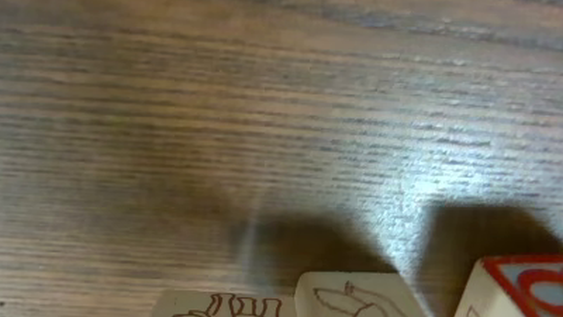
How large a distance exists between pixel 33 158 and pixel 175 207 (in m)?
0.035

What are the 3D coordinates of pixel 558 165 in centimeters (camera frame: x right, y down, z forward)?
(6.8, 0.2, 12.5)

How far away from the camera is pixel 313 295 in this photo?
0.118 meters

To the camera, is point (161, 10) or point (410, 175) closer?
point (161, 10)

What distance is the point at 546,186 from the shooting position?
127mm

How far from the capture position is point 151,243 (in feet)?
0.371

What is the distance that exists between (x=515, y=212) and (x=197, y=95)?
0.090 m

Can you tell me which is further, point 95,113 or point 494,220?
point 494,220

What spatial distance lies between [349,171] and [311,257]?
27mm

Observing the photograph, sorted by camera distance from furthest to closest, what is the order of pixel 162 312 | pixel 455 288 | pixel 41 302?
pixel 455 288 → pixel 41 302 → pixel 162 312

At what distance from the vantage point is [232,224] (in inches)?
4.52

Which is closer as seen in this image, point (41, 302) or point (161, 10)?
point (161, 10)

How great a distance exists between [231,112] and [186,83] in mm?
12

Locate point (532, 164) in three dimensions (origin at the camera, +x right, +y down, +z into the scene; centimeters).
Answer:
(6.2, 0.2, 12.3)

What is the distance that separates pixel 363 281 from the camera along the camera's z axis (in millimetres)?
124

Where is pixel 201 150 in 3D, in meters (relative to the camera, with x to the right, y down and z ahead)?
(-0.018, -0.002, 0.104)

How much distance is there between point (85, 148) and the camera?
0.323ft

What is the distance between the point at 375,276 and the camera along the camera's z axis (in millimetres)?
127

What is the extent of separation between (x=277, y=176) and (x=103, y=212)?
0.043 metres

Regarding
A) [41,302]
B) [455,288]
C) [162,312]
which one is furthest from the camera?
[455,288]

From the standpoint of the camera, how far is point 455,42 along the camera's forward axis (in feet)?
0.342

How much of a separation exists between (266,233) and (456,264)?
0.185 feet

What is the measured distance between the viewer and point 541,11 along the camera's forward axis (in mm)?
105
